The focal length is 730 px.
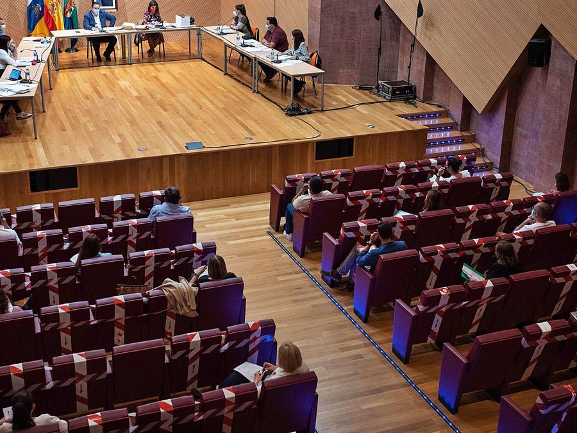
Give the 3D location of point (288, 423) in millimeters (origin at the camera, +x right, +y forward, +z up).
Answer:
(2, 4293, -1220)

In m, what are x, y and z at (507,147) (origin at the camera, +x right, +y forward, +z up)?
(2.91, 9.68, 0.91)

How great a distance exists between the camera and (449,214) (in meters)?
6.42

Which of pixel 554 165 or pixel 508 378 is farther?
pixel 554 165

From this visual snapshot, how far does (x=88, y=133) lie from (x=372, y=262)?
480 cm

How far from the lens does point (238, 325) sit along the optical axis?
15.1ft

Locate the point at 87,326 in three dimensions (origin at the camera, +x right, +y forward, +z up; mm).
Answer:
(-1350, 4892, -740)

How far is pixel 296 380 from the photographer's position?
4141mm

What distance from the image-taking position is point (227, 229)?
7718 millimetres

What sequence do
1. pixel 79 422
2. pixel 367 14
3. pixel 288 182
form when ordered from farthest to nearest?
pixel 367 14 > pixel 288 182 > pixel 79 422

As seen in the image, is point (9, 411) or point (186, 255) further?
point (186, 255)

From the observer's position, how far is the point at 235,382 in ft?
14.9

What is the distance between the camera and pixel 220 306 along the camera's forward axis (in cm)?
528

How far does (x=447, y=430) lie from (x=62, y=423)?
94.9 inches

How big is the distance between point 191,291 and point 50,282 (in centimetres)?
113

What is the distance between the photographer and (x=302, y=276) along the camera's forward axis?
671 centimetres

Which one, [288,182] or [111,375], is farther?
[288,182]

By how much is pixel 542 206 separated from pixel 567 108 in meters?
2.71

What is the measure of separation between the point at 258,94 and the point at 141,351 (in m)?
7.31

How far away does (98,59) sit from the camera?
506 inches

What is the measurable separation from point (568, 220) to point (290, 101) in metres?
4.49

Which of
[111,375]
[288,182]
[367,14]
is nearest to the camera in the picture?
[111,375]

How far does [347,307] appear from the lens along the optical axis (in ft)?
20.3
